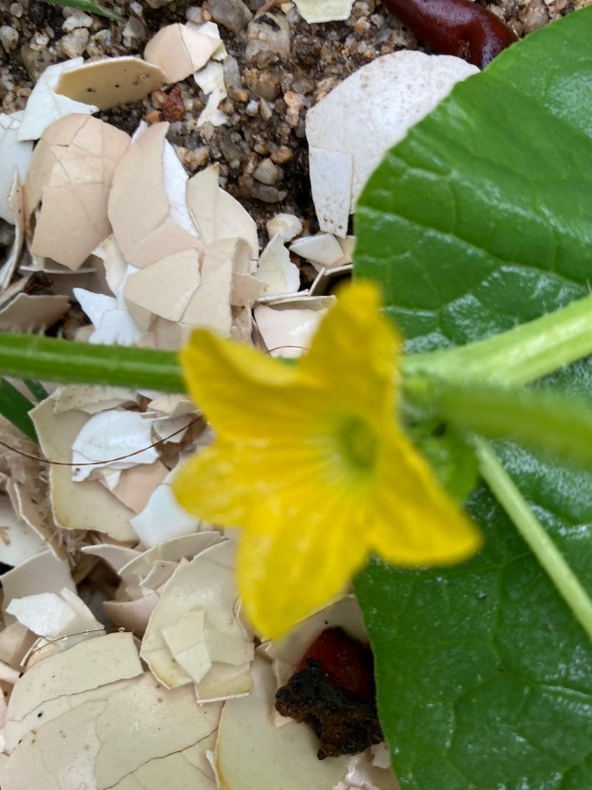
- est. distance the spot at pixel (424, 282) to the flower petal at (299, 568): 3 inches
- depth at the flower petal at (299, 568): 5 inches
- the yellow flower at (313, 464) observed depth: 6 inches
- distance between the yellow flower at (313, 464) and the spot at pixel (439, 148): 3 inches
